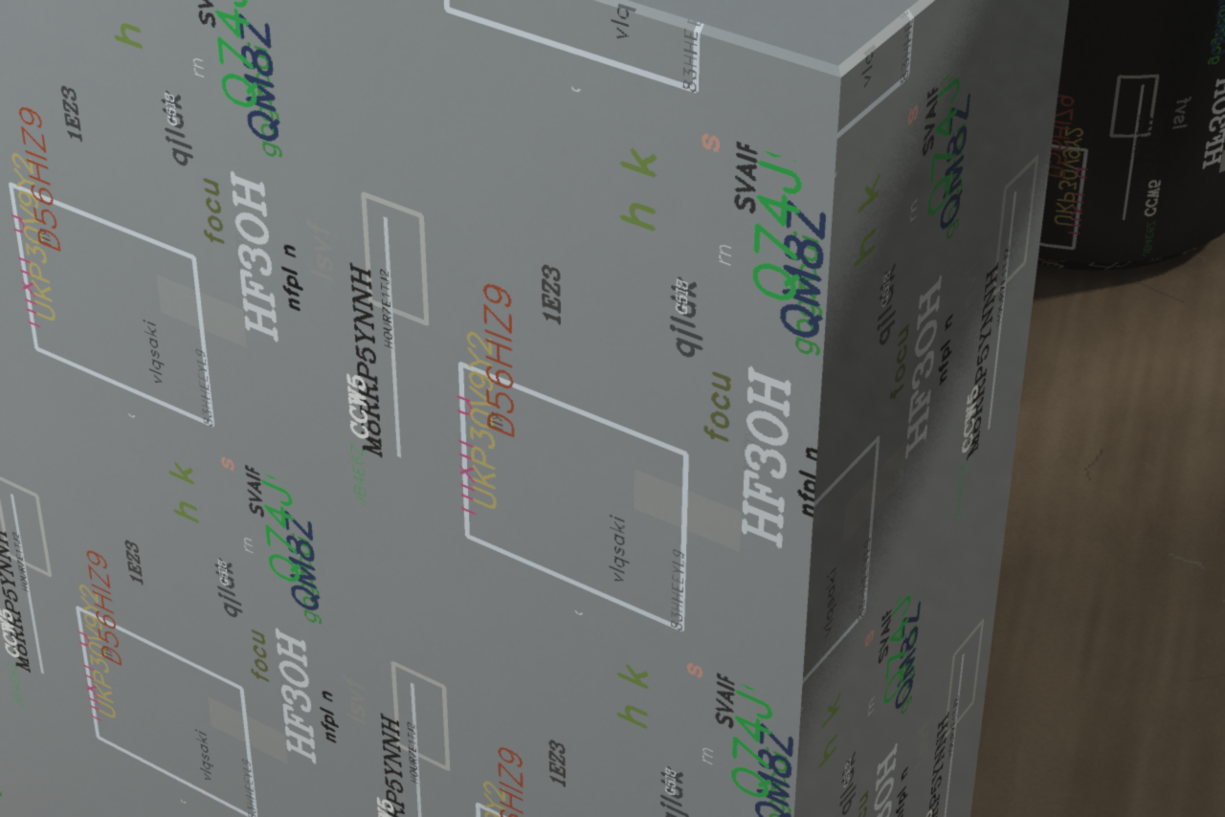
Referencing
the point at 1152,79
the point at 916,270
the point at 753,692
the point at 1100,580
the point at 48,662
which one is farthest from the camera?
the point at 1152,79

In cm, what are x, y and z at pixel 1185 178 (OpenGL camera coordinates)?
(13.4, 5.4, -60.0)

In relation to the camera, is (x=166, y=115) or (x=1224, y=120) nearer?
(x=166, y=115)

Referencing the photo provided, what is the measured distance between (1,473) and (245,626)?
0.163 ft

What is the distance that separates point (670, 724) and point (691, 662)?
13 millimetres

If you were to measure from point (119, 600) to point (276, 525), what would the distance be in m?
0.05

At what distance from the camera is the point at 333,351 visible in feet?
1.12

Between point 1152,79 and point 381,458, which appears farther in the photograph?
point 1152,79

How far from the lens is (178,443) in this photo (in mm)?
373

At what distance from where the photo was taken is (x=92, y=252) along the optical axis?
1.186ft

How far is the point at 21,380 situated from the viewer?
0.39 metres

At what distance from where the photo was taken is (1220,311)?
0.60m

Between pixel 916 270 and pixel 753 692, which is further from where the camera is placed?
pixel 753 692

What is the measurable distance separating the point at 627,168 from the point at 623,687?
0.08 meters

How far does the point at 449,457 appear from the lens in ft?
1.11

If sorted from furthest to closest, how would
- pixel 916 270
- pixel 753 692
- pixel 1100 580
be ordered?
pixel 1100 580 > pixel 753 692 > pixel 916 270

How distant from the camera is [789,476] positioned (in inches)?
12.05

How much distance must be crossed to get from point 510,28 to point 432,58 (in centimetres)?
1.4

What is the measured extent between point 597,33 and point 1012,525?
0.899ft

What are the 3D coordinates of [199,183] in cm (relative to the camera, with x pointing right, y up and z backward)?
(-5.5, 3.0, -34.0)

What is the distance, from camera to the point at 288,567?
37.3cm

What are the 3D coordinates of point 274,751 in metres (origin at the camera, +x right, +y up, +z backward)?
(-0.053, -0.053, -0.400)

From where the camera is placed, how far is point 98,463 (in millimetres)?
387
